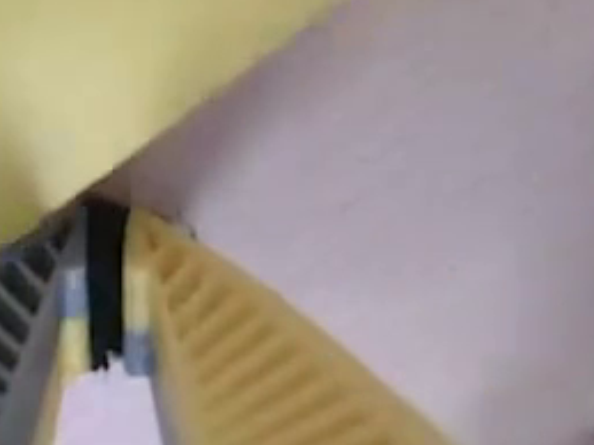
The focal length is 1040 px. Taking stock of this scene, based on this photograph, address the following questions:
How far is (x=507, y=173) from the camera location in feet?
0.45

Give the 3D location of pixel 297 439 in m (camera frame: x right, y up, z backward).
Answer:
(0.000, -0.018, -0.093)

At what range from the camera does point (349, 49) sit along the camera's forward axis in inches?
4.42

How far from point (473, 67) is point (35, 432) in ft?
0.20

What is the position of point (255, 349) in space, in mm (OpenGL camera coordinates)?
(-4, -12, -103)

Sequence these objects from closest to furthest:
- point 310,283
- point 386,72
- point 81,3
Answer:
point 81,3
point 386,72
point 310,283

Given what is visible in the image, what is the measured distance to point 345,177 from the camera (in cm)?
12.7

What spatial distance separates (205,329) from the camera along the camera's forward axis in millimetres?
105

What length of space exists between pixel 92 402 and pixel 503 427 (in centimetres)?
7.4

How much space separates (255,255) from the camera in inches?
5.22

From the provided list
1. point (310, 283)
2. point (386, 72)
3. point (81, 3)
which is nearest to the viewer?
point (81, 3)

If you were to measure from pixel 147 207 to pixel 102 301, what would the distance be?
0.01 m

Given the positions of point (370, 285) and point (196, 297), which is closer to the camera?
point (196, 297)

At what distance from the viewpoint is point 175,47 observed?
103 millimetres

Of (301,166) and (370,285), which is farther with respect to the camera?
(370,285)

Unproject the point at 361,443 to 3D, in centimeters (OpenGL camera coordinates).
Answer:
(0.5, -1.8, -9.3)

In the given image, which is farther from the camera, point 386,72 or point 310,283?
point 310,283

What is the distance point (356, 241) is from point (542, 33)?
0.04 m

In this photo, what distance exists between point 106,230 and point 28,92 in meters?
0.02

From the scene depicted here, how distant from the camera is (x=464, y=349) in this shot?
164 mm

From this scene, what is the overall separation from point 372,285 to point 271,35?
49mm

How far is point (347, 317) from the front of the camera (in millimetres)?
149

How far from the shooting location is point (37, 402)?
10.0 cm
